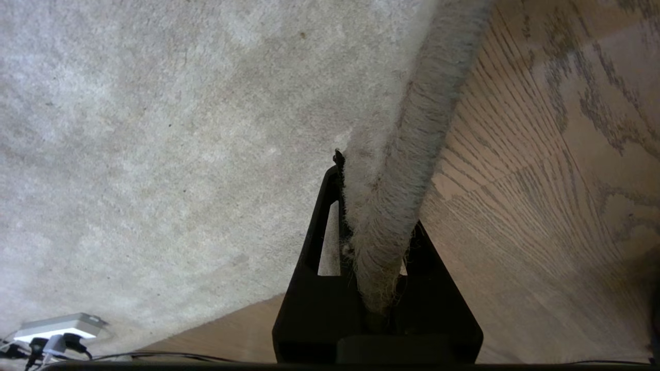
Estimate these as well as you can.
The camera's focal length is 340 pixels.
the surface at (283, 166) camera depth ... 13.6 in
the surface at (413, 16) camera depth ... 9.4 in
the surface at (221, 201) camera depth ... 15.4 in
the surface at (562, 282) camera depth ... 19.6 in
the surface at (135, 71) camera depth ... 10.8 in
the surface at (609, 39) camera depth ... 9.5 in
